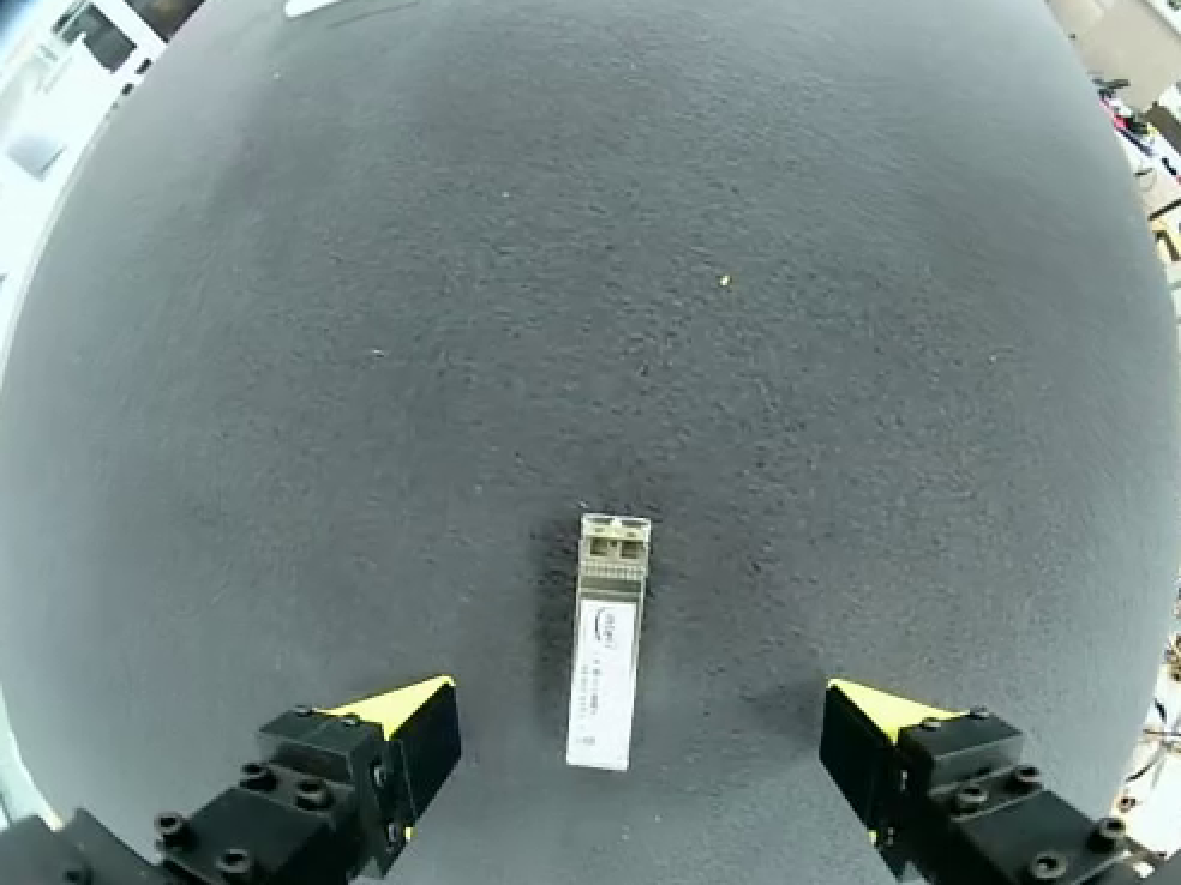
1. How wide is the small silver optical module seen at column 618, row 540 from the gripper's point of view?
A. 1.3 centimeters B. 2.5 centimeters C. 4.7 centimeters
A
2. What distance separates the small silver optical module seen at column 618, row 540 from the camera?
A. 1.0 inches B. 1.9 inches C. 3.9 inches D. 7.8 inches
C
